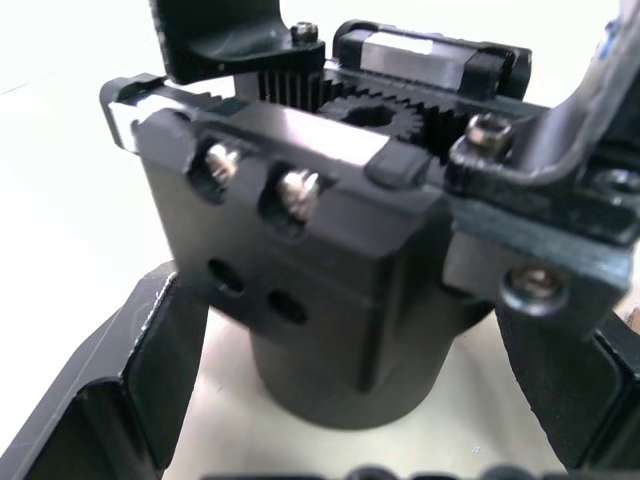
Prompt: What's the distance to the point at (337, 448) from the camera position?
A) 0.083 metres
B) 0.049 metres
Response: A

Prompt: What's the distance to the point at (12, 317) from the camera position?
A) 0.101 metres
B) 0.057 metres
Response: A

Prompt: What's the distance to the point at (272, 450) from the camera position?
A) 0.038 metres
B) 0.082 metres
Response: B

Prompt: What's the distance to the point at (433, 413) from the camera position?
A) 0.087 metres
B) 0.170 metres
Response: A

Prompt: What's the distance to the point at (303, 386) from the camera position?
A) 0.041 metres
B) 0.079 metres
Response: B

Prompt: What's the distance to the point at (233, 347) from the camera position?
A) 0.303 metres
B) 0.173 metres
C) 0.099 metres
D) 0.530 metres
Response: C

